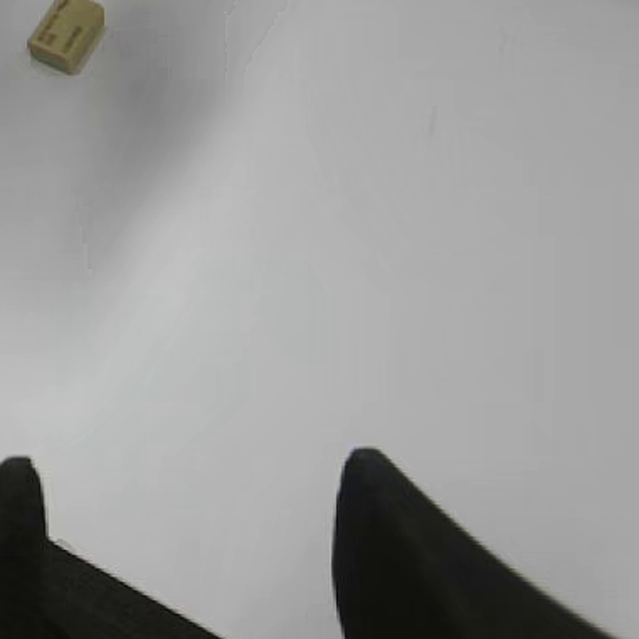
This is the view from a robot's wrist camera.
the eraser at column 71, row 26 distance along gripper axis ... 0.290 m
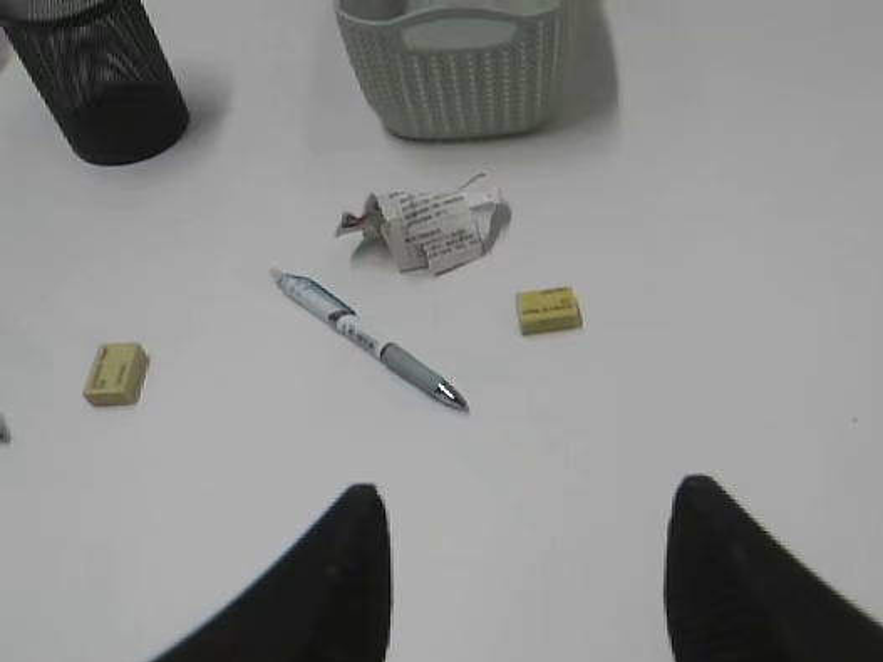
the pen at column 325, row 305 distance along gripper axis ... 0.326 m
